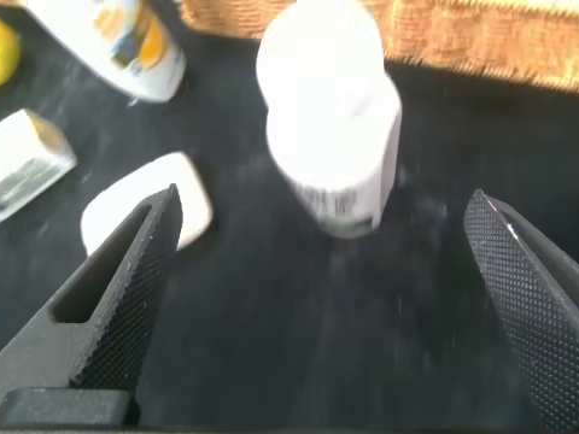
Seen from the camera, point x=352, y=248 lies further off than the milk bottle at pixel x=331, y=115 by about 11.2cm.
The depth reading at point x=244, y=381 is 24.4cm.
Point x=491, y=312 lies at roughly 22.0cm from the camera.
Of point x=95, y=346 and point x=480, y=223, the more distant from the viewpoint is point x=480, y=223.
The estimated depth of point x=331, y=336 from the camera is 23.8cm.
